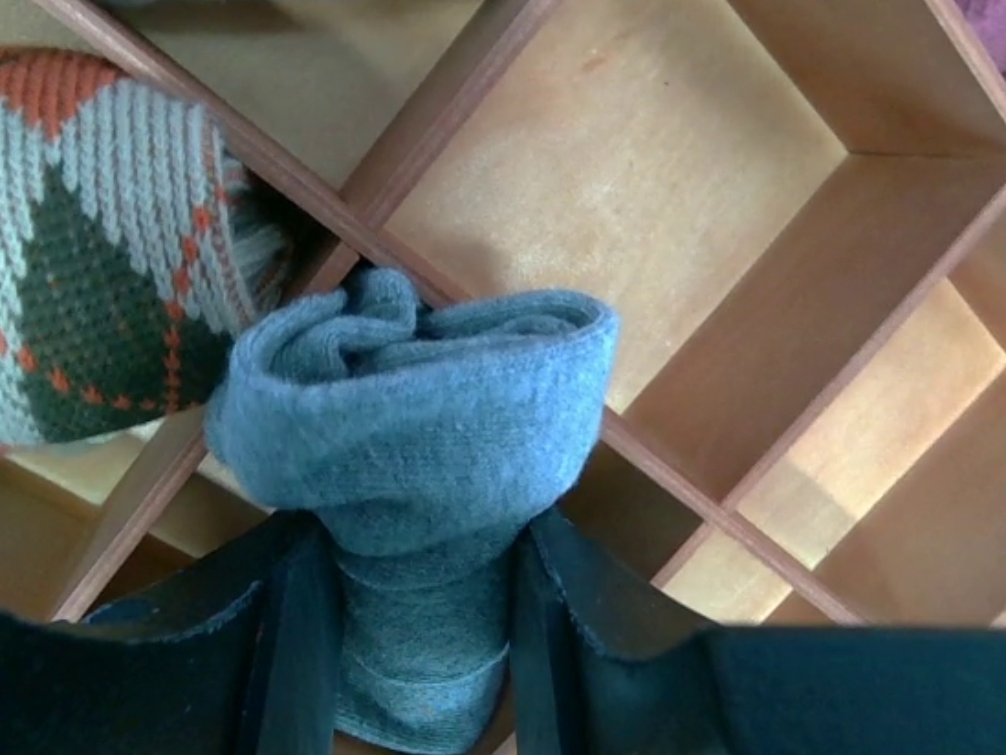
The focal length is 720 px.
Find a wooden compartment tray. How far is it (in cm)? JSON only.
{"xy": [739, 173], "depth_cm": 15.3}
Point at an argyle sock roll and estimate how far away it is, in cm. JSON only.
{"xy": [44, 264], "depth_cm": 9.0}
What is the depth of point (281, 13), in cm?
12.4
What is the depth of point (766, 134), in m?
0.15
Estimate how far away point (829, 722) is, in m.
0.03
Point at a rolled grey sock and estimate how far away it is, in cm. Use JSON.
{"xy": [411, 429], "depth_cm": 9.4}
